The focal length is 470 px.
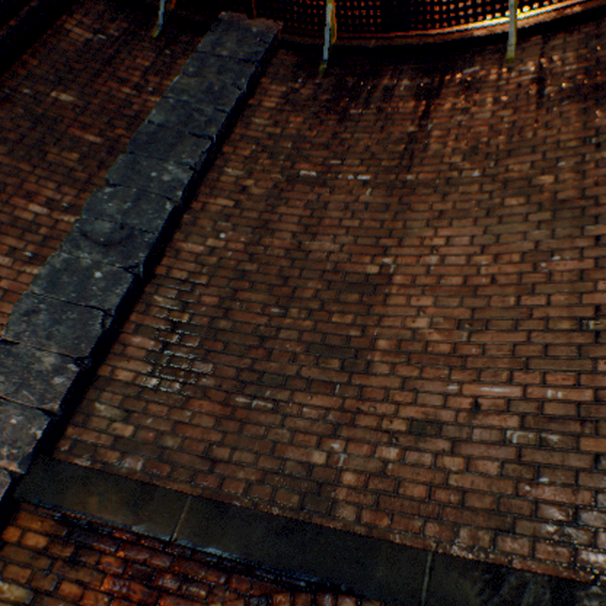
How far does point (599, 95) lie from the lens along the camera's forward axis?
3.68 meters

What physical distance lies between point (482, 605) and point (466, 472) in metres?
0.65

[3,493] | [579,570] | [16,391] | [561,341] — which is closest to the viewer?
[579,570]

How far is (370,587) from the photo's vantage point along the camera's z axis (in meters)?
2.07

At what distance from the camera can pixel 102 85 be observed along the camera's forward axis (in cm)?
508

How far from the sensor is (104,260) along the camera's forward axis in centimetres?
369

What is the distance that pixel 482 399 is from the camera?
8.35 feet

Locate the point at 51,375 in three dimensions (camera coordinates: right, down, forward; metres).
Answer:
(-1.62, 0.49, 3.16)

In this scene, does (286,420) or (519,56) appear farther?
(519,56)

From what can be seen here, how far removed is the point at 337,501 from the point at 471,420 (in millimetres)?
885

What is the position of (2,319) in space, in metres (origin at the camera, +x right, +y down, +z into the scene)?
(-2.18, 0.15, 3.63)

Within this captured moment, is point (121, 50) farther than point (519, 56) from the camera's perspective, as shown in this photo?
Yes

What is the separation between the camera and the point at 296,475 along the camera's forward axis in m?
2.66

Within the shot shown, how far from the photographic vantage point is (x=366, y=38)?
17.2ft

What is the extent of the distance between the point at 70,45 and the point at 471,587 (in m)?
5.96

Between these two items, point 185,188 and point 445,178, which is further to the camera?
point 185,188

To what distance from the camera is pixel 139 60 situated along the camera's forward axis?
535 cm

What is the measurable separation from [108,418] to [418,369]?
2.07 meters

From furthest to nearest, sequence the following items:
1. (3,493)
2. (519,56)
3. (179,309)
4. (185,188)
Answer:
(519,56), (185,188), (179,309), (3,493)

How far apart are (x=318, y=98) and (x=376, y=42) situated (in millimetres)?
939

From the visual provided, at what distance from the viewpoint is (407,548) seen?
212 centimetres

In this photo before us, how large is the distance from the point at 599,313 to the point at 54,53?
550 cm

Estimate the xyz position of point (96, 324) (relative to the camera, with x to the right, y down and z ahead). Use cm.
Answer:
(-141, 17, 337)
